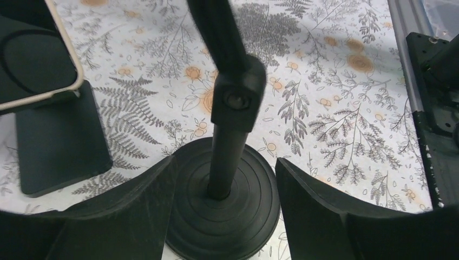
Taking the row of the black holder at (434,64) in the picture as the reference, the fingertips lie below it.
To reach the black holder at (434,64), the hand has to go right.
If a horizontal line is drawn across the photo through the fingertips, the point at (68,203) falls below it.
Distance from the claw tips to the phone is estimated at 5.8 in.
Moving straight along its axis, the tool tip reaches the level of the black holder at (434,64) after 7.4 in.
